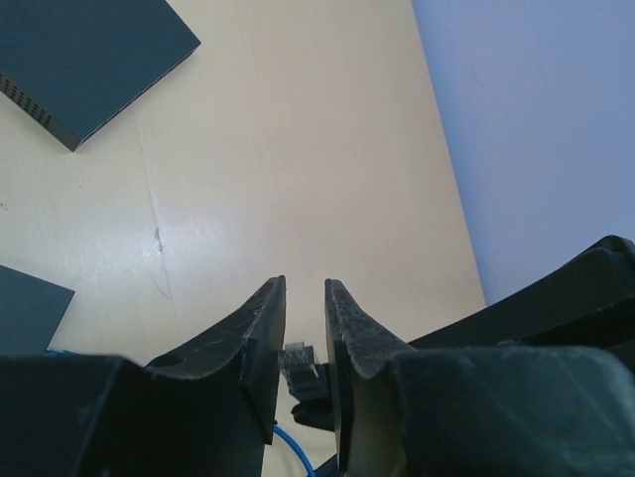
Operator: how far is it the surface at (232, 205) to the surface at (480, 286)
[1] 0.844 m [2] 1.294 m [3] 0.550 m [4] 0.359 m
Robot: 3
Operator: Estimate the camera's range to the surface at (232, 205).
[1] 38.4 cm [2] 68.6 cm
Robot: 1
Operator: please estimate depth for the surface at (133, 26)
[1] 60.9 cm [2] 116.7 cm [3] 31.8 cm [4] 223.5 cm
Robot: 3
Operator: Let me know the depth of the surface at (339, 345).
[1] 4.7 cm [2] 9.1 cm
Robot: 2
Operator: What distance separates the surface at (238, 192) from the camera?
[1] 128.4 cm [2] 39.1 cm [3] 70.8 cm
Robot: 2
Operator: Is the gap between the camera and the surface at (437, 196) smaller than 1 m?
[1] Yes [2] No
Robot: 1
